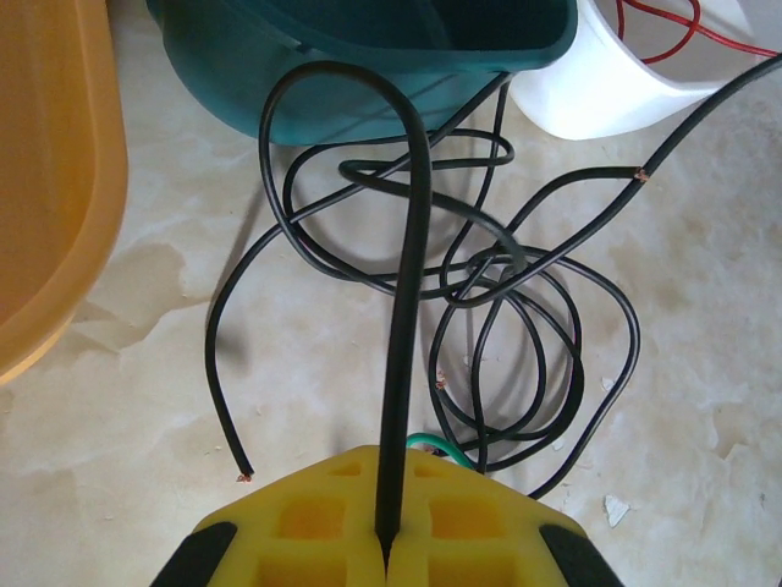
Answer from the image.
On the wrist cam picture, the white tray at pixel (612, 98) is away from where the fingers aim, vertically, by 2 inches up.
Along the tool axis, the white tray at pixel (612, 98) sits beyond the tool tip by 7 inches.
To grasp the white tray at pixel (612, 98), the jaws have to slide right.
